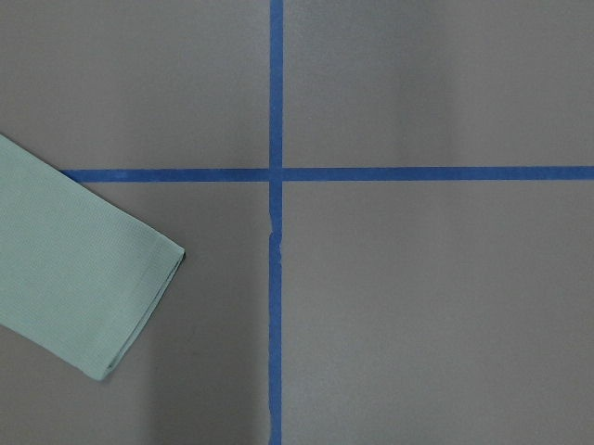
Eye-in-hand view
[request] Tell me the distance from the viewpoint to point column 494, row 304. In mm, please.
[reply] About 325mm
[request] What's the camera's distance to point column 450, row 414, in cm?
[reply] About 32.9cm
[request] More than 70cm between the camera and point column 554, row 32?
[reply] No
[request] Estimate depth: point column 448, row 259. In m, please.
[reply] About 0.326m
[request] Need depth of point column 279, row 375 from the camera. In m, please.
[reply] About 0.334m
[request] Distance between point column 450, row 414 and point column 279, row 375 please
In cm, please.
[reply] About 13.4cm
